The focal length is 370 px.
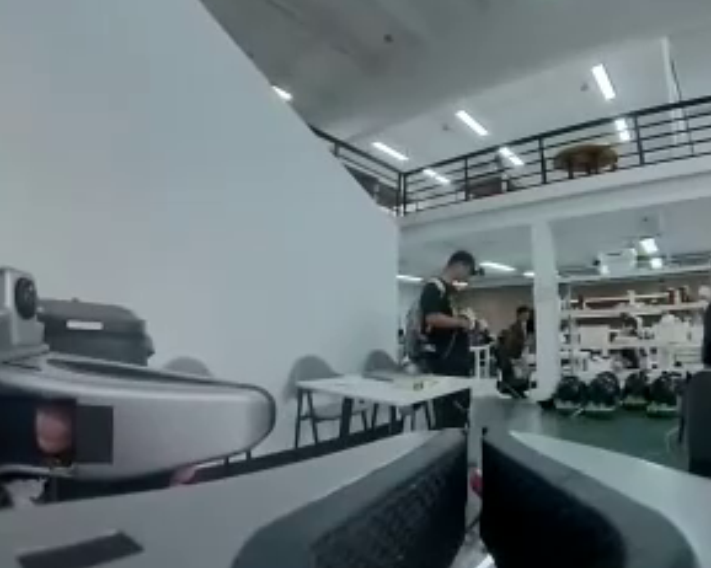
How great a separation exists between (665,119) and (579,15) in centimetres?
185.0

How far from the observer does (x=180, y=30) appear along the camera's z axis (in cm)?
212.7

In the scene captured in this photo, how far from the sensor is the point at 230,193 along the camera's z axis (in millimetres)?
2446

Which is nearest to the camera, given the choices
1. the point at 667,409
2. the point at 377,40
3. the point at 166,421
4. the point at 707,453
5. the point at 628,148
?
the point at 166,421

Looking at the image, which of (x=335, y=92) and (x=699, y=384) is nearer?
(x=699, y=384)

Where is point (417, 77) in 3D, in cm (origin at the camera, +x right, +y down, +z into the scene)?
(86.1, -337.4, 548.3)

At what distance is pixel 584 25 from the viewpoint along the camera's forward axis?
3538mm

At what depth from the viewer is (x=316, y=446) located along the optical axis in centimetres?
276.2

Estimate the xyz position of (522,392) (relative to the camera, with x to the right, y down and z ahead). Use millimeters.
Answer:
(2000, 1397, 4211)

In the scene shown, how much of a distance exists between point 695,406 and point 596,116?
6630mm

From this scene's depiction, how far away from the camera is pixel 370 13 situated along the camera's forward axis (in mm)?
4870

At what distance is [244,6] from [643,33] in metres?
5.78

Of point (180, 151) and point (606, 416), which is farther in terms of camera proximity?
point (606, 416)

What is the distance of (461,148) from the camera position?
7.28m

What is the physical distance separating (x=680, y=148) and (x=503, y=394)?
155.45 inches

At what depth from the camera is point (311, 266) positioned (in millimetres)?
2882

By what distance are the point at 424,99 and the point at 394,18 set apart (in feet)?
4.47

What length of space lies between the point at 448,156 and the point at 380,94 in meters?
2.33

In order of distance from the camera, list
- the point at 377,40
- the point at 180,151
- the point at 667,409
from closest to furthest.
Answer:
the point at 180,151 < the point at 667,409 < the point at 377,40

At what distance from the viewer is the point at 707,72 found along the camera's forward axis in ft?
9.20

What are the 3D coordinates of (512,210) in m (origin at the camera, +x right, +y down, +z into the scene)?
(1.899, -0.904, 4.186)

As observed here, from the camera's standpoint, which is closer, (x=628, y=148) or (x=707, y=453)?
(x=707, y=453)

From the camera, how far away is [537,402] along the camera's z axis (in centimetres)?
371.2
